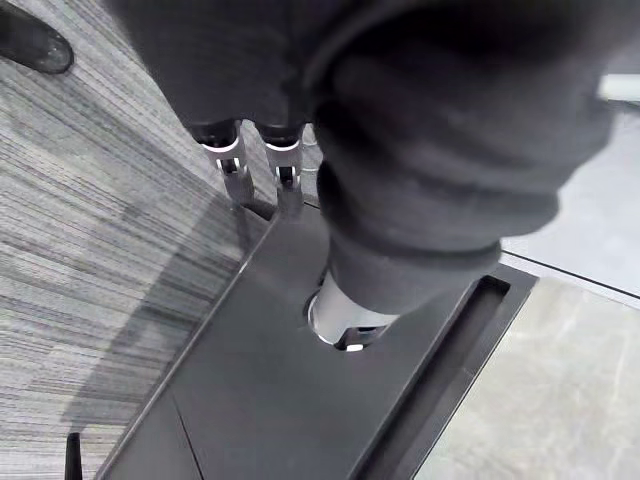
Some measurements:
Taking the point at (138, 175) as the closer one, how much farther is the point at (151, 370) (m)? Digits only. 0.158
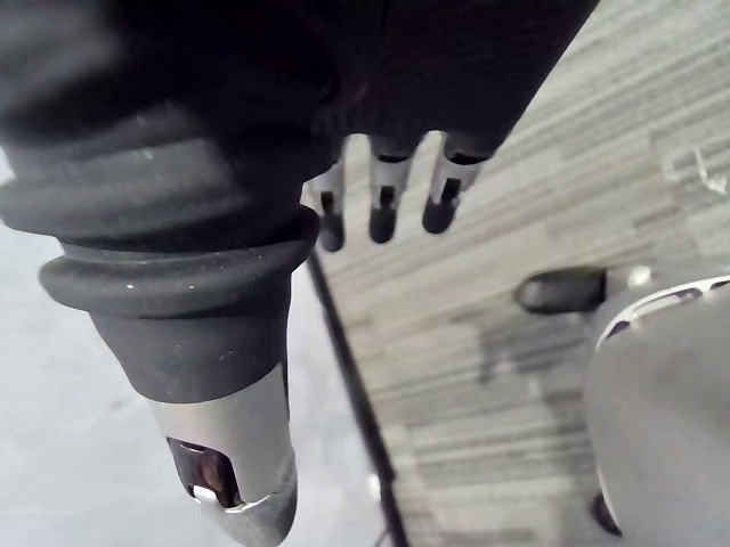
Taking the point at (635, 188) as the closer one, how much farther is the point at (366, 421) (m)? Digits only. 0.147
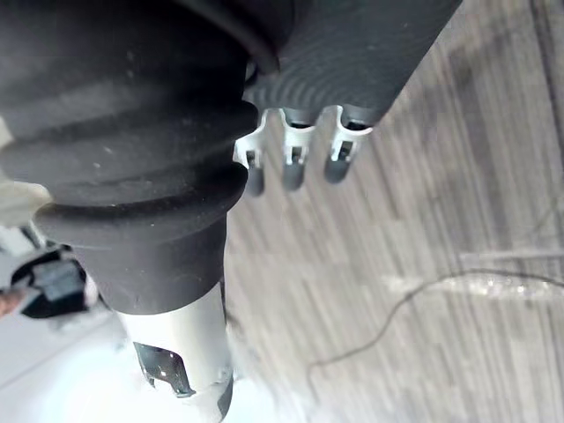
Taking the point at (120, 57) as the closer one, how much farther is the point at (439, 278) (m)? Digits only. 0.721
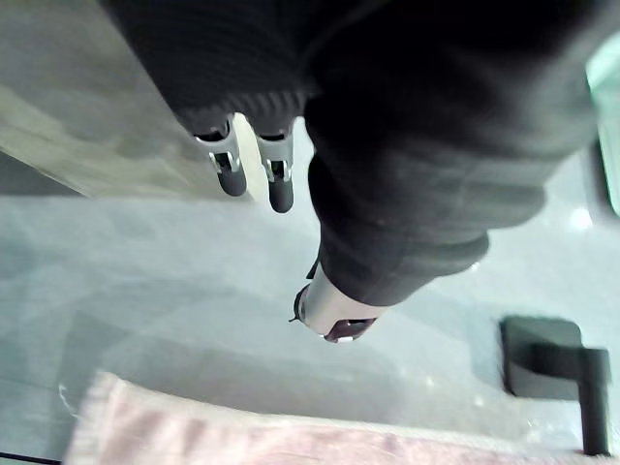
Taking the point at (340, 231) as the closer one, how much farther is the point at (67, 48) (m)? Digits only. 0.022
